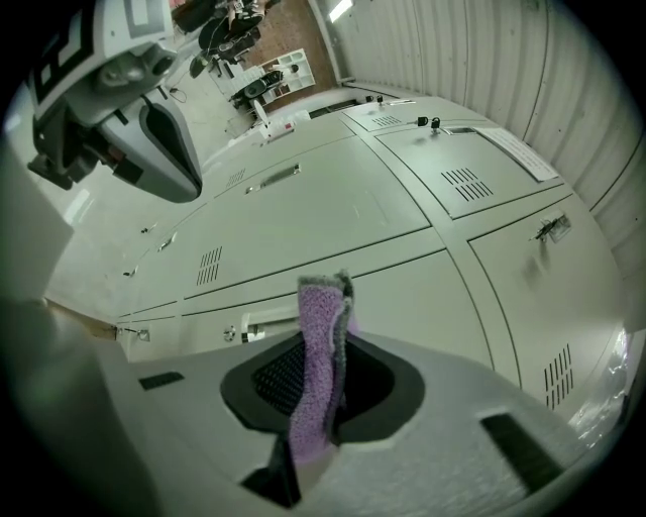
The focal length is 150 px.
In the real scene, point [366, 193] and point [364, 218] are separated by 1.9 inches, point to point.
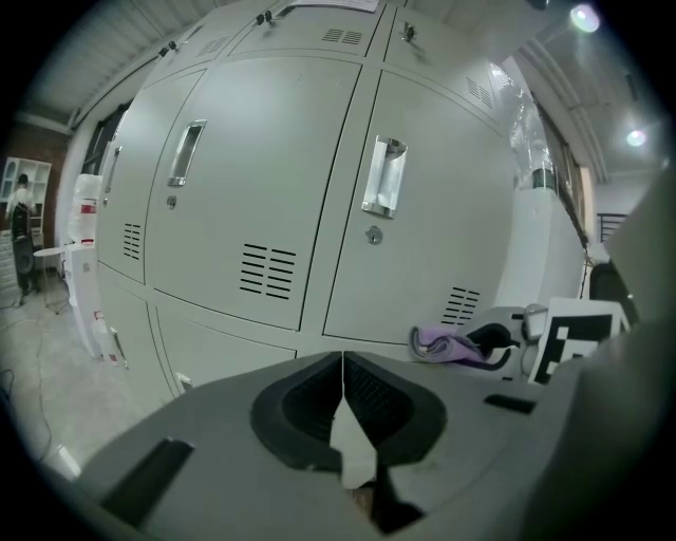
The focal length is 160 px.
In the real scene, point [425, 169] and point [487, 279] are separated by 8.0 inches, point to point.
